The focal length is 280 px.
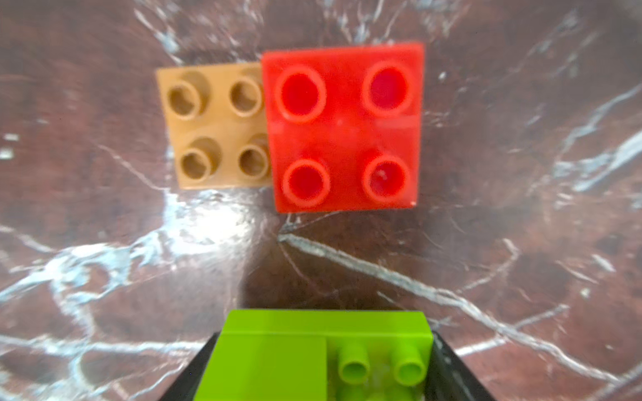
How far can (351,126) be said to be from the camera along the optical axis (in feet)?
0.184

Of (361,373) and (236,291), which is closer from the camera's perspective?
(361,373)

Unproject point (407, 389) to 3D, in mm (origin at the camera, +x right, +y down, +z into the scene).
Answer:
(27, 55, 91)

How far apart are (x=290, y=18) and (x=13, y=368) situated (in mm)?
173

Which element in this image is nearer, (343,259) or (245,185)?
(245,185)

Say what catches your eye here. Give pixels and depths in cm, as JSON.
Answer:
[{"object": "red brick", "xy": [345, 125], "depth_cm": 5.6}, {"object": "tan brick", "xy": [216, 125], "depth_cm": 7.6}]

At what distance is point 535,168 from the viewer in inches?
3.49

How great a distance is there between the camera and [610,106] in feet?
0.268

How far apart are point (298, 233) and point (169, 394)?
0.052 metres

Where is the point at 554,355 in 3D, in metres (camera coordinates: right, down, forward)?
(0.092, 0.057, 0.114)

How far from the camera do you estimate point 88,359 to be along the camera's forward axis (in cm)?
12.1

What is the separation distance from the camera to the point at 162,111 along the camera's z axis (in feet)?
0.282

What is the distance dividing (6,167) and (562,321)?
0.203 metres

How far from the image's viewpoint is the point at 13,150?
91 mm

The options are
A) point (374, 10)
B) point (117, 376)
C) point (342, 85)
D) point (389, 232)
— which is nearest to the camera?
point (342, 85)

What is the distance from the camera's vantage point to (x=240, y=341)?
8.5cm

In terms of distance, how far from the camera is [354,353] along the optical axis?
0.277 feet

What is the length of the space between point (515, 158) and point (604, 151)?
27 millimetres
